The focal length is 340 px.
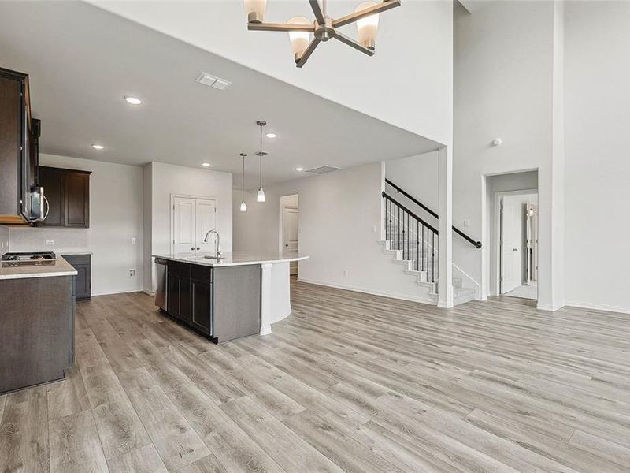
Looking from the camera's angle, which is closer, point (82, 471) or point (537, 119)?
point (82, 471)

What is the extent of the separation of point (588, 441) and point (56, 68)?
4797 mm

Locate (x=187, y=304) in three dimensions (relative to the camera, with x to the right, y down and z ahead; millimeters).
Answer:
(-1622, 862, 4283)

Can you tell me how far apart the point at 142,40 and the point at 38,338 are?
8.08ft

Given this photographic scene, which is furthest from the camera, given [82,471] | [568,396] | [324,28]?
[568,396]

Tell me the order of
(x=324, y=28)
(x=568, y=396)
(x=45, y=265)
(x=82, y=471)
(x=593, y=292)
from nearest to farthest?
(x=82, y=471) < (x=324, y=28) < (x=568, y=396) < (x=45, y=265) < (x=593, y=292)

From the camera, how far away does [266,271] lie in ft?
13.6

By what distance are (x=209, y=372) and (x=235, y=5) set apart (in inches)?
124

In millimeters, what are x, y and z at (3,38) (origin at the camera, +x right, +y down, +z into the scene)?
(-2357, -1498, 2541)

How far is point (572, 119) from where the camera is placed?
577 cm

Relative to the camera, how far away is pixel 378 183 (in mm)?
6830

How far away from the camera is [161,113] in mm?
4042

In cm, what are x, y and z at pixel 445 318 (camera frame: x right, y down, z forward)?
(187, 117, 492)

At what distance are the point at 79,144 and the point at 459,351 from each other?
612 cm

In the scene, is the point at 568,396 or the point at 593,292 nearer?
the point at 568,396

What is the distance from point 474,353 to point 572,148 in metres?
4.43

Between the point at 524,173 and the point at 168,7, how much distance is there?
6408 mm

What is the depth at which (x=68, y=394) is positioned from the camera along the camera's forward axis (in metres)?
2.54

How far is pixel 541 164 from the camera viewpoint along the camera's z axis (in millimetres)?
5648

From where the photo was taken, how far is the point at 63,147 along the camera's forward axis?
5.50 meters

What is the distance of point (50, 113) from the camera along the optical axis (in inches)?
157

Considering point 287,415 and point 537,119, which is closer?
point 287,415

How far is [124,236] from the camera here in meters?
6.79
